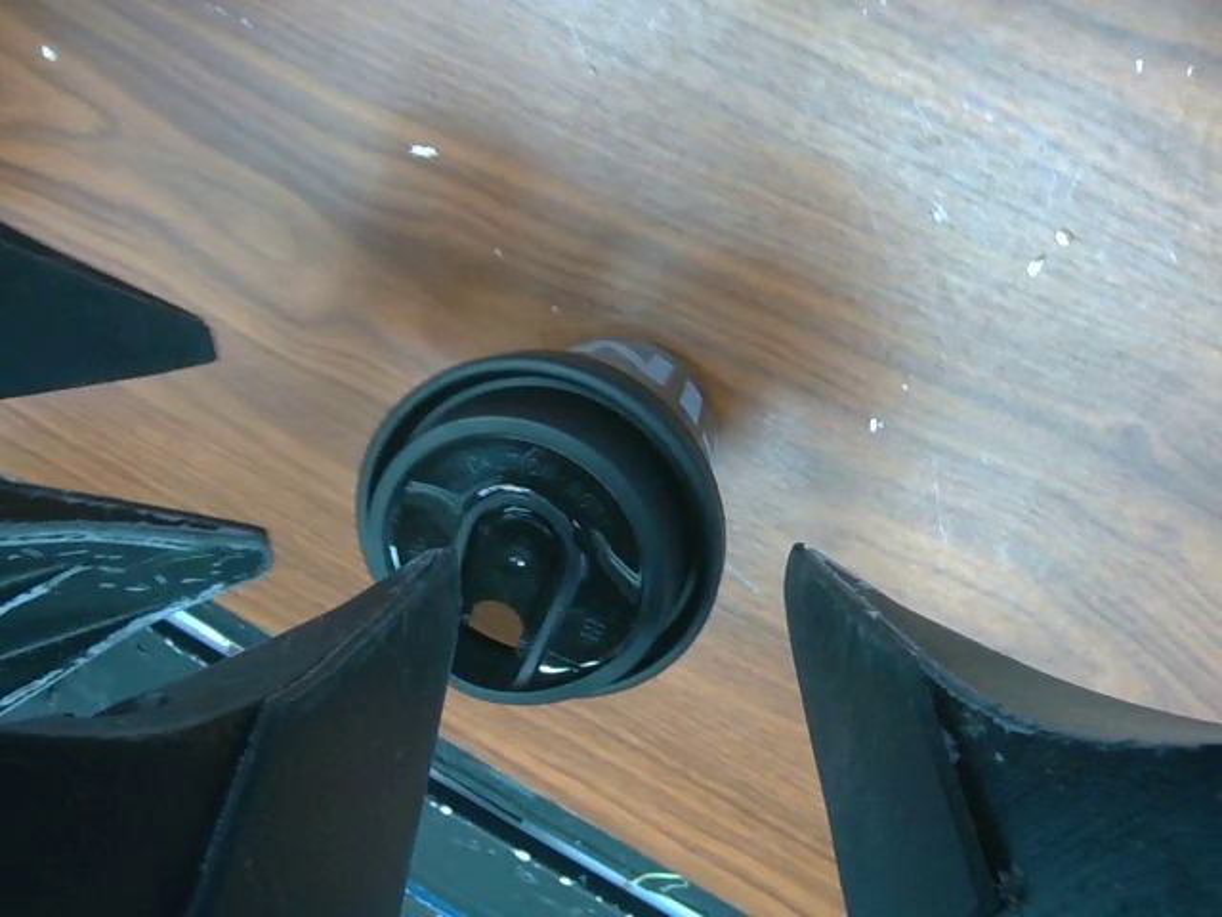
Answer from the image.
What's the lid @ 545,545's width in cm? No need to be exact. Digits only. 9
